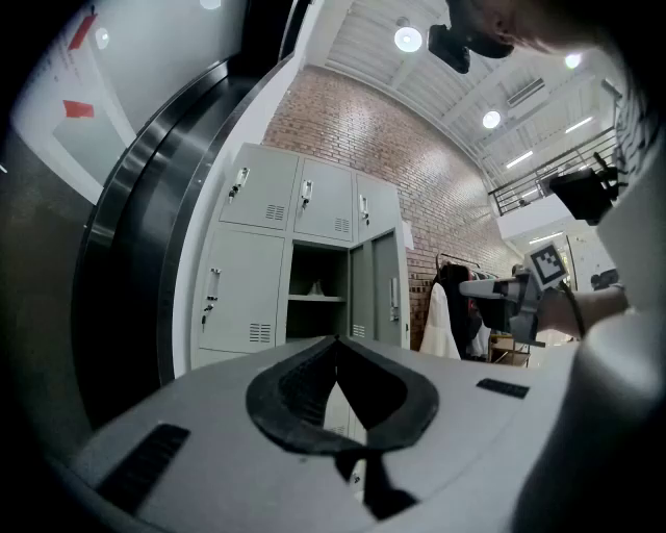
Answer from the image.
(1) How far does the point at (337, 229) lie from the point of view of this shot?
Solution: 670 mm
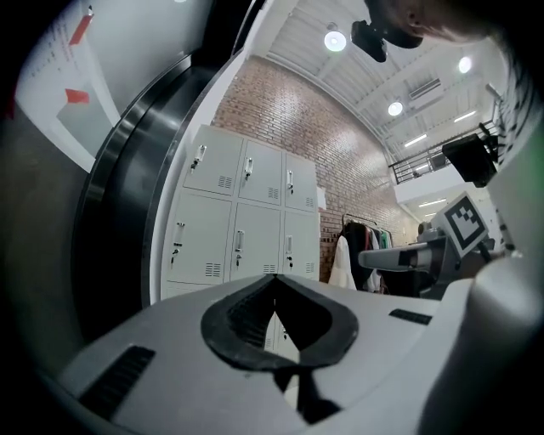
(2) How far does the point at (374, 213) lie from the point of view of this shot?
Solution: 2276 mm
